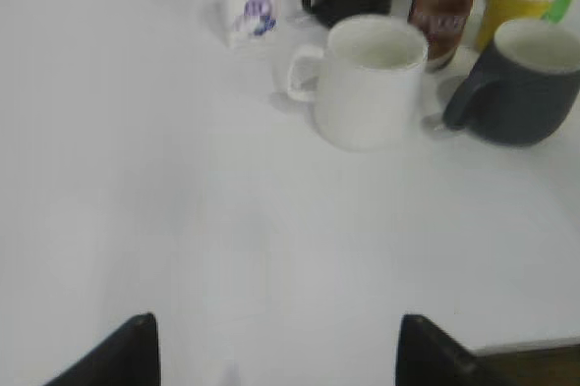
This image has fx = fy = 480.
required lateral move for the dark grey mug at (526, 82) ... right
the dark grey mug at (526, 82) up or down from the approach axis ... up
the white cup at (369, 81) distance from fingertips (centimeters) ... 30.7
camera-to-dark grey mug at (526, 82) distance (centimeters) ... 39.2
